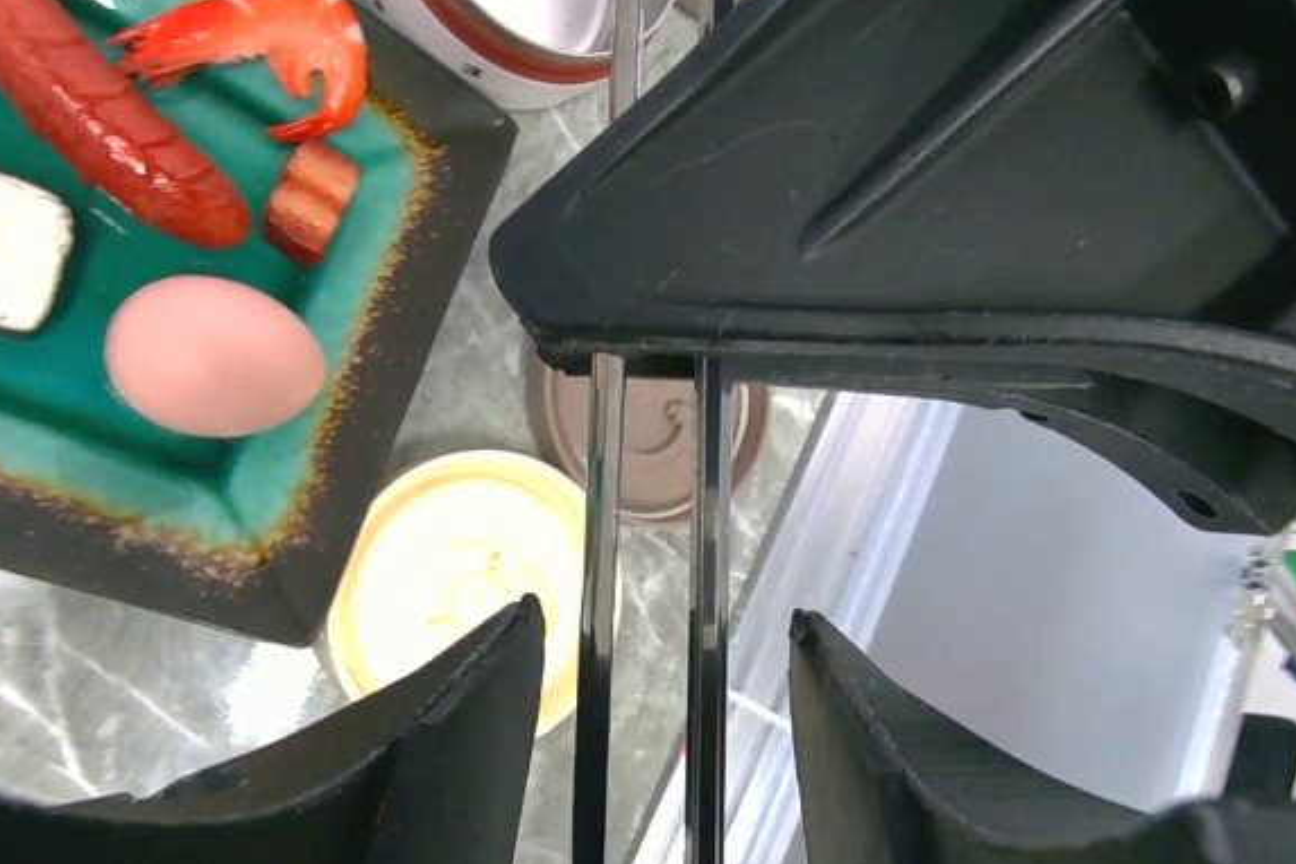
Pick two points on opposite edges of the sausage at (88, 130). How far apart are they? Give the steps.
Actual span ~ 2.7 cm
Opposite edges: (63, 154), (134, 88)
Span in pixels = sqrt((134 - 63)**2 + (154 - 88)**2) = 97 px
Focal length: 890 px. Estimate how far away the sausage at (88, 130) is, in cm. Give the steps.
Distance from the camera = focal length * actual span / span in pixels = 890 * 2.7 / 97 = 24.8 cm
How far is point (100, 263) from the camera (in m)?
0.26
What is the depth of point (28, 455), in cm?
25.3
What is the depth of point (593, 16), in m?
0.36
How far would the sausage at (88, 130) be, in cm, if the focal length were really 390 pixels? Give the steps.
Distance from the camera = focal length * actual span / span in pixels = 390 * 2.7 / 97 = 10.9 cm
